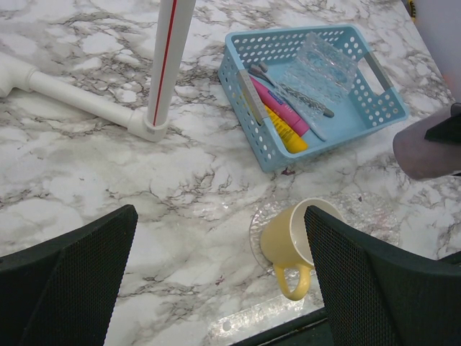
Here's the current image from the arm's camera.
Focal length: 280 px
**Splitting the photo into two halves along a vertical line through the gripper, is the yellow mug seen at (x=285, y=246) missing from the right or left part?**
Left

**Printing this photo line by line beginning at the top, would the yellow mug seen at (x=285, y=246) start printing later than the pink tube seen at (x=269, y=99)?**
Yes

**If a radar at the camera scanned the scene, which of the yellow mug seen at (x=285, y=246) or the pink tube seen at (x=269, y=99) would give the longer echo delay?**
The pink tube

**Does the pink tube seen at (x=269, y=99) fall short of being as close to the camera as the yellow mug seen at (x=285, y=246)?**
Yes

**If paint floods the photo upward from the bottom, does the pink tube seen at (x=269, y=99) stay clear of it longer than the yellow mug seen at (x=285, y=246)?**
Yes

